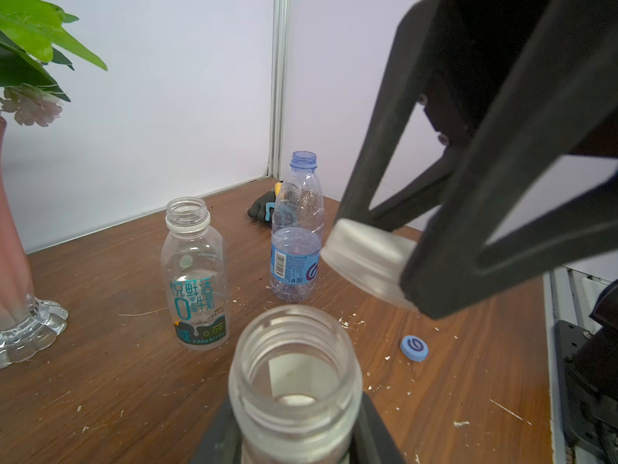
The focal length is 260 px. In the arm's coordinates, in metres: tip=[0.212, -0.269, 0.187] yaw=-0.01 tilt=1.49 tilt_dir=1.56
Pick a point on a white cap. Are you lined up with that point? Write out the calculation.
White cap: at (364, 257)
Going straight down, the gripper lands: below the picture
Gap right in the picture ≈ 0.019 m
Gap up in the picture ≈ 0.010 m
Picture right, in the arm's axes = (cos(yaw), sin(yaw)) = (cos(-0.01), sin(-0.01)) = (1.000, -0.010)
Picture up, in the arm's axes = (-sin(yaw), cos(yaw)) = (0.010, 1.000)
Move = gap right · picture right + gap up · picture up = 0.019 · (1.000, -0.010) + 0.010 · (0.010, 1.000) = (0.019, 0.010) m
Target = tip + move = (0.212, -0.269) + (0.019, 0.010) = (0.231, -0.259) m
Distance to move = √(0.019² + 0.010²) = 0.021 m
Lined up (within 0.02 m)? 0.021 ≥ 0.02, so no
